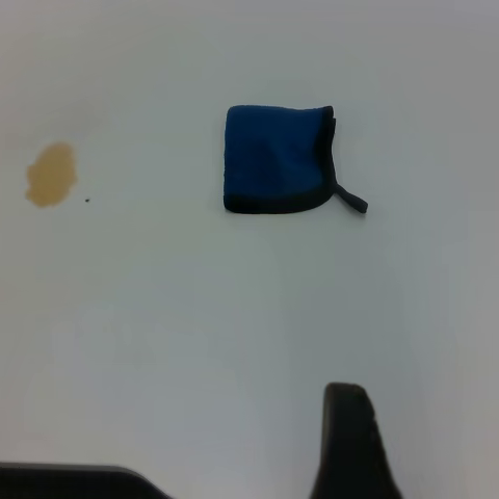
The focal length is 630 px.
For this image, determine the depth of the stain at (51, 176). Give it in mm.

616 mm

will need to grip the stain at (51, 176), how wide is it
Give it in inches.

1.9 in

